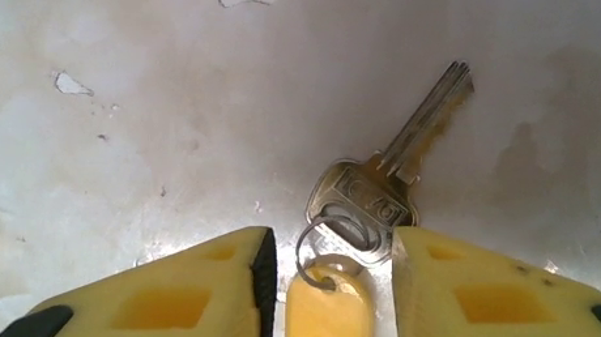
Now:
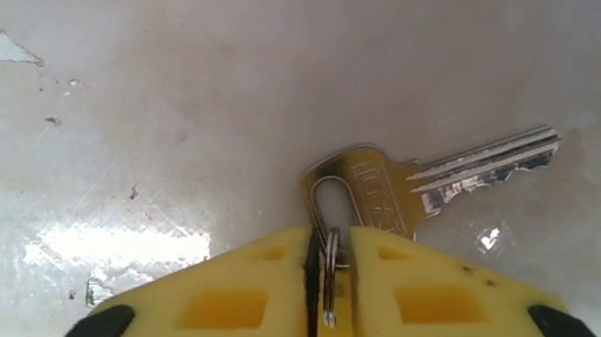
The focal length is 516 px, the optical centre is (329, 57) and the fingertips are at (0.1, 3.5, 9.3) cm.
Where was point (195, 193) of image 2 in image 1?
[209, 190]
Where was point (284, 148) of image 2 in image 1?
[273, 150]
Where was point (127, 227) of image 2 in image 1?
[161, 219]
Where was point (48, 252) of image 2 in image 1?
[107, 240]
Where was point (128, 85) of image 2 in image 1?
[153, 106]
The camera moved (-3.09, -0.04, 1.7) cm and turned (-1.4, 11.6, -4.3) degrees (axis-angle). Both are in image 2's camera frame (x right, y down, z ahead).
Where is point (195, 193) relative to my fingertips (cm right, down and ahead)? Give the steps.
Match in image 1: (209, 190)
Lens distortion: small
With the camera's turn undone = (209, 190) rotated by (1.4, -11.6, 4.3) degrees = (83, 172)
Shift in x = 83 − 195 = -112 px
Pixels from centre = 83 − 329 = -246 px
Depth = (focal length × move right − pixels from centre × move ahead) / shift = (516 × (-3.09) − (-246) × 1.7) / (-112) = (-1594.44 − (-418.2)) / (-112) = -1176.24 / (-112) = 10.5 cm
Right of the camera = (x − centre x) × depth / focal length = (195 − 329) × 10.5 / 516 = -2.7 cm
Down from the camera = (y − centre y) × depth / focal length = (193 − 57) × 10.5 / 516 = 2.8 cm
From the fingertips = (right, down, depth) − fingertips = (-2.7, 2.8, 10.5) − (0.1, 3.5, 9.3) = (-2.8, -0.7, 1.2) cm
If I closed now, would that point be between the fingertips? maybe
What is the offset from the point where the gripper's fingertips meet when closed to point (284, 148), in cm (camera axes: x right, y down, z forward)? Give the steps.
Match in image 1: (273, 150)
Lens distortion: small
With the camera's turn undone = (273, 150) rotated by (1.4, -11.6, 4.3) degrees = (157, 132)
Shift in x = 157 − 284 = -127 px
Pixels from centre = 157 − 329 = -172 px
Depth = (focal length × move right − pixels from centre × move ahead) / shift = (516 × (-3.09) − (-172) × 1.7) / (-127) = (-1594.44 − (-292.4)) / (-127) = -1302.04 / (-127) = 10.3 cm
Right of the camera = (x − centre x) × depth / focal length = (284 − 329) × 10.3 / 516 = -0.9 cm
Down from the camera = (y − centre y) × depth / focal length = (148 − 57) × 10.3 / 516 = 1.8 cm
From the fingertips = (right, down, depth) − fingertips = (-0.9, 1.8, 10.3) − (0.1, 3.5, 9.3) = (-1.0, -1.7, 1.0) cm
If I closed now, would that point be between the fingertips? no
